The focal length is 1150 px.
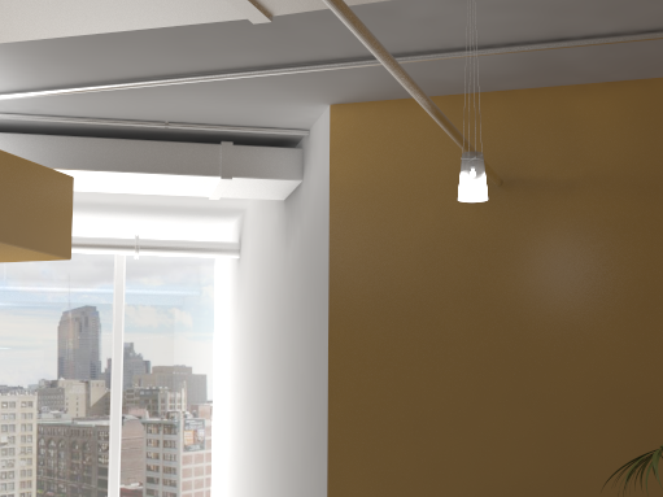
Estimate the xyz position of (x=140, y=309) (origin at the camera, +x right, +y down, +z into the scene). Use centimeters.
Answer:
(-279, 89, 1673)

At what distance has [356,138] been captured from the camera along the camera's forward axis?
30.1 ft

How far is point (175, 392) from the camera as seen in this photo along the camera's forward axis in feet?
54.7

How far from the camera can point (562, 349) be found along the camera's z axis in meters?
8.45

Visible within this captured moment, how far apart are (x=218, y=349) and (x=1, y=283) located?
3.24m

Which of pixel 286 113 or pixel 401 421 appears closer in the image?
pixel 401 421

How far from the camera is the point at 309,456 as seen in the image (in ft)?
31.5

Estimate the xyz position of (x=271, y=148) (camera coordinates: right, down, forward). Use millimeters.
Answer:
(-536, -893, 10331)

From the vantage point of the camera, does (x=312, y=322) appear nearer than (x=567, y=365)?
No

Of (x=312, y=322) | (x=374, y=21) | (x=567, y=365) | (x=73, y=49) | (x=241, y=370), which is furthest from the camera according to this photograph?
(x=241, y=370)

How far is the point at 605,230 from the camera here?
8476 millimetres

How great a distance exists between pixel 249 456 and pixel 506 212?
552 cm

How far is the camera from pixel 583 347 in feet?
27.6

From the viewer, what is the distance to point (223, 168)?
10189 mm

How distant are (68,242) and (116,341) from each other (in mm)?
7273

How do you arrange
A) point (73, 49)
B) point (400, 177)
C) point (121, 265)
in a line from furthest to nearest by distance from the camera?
1. point (121, 265)
2. point (400, 177)
3. point (73, 49)

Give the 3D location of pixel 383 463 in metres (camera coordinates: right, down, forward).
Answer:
(0.40, 1.64, 8.74)

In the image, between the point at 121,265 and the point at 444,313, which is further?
the point at 121,265

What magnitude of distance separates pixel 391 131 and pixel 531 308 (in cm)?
178

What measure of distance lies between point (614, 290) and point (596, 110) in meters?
1.34

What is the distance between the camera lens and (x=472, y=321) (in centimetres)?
868

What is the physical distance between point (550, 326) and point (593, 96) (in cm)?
174

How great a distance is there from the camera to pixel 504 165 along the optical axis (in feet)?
28.8
